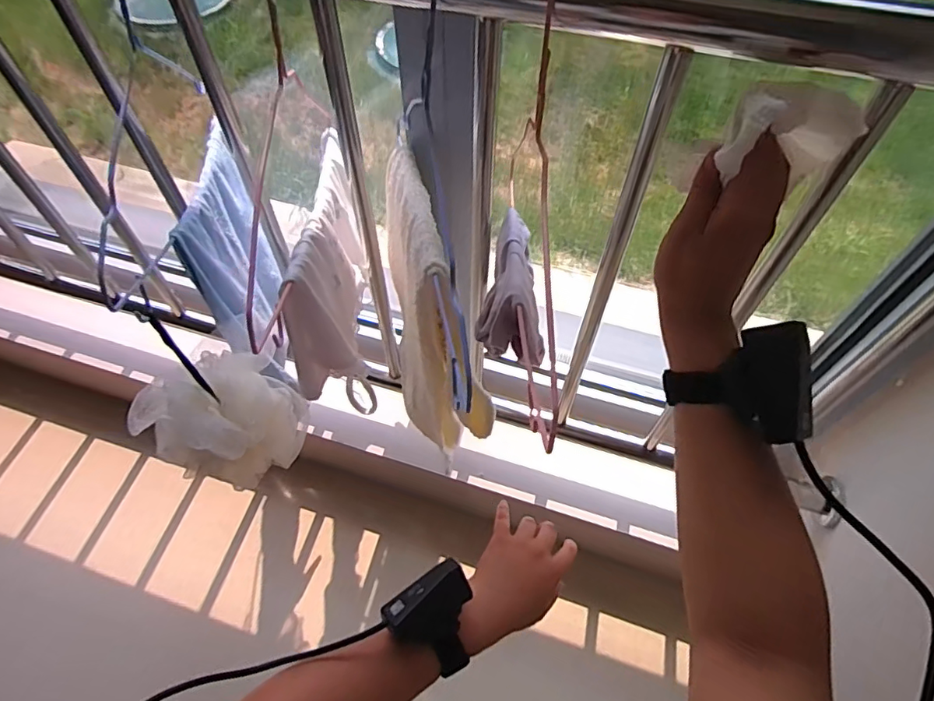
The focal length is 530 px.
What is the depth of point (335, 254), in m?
0.521
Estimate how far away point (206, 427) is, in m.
0.504
